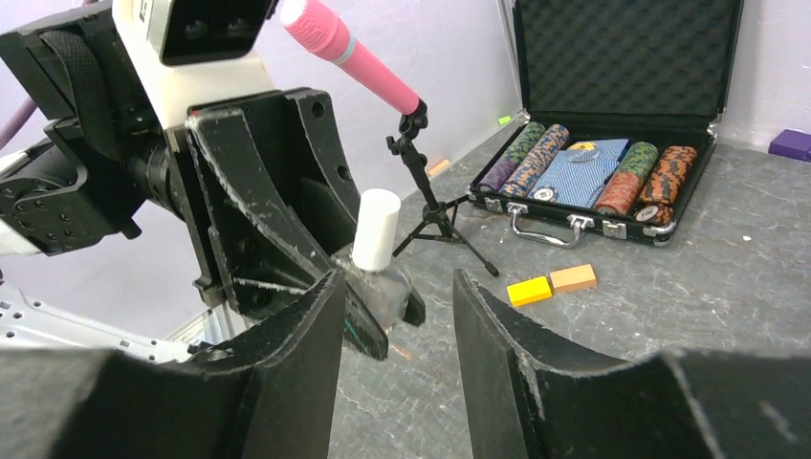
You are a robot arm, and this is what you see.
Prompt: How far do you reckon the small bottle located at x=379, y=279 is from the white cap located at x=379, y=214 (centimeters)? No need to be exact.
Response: ~3cm.

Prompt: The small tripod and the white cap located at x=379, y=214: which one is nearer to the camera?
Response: The white cap.

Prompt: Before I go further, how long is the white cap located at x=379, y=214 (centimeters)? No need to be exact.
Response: ~3cm.

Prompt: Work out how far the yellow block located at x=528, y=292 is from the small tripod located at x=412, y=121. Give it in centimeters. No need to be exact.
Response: ~26cm.

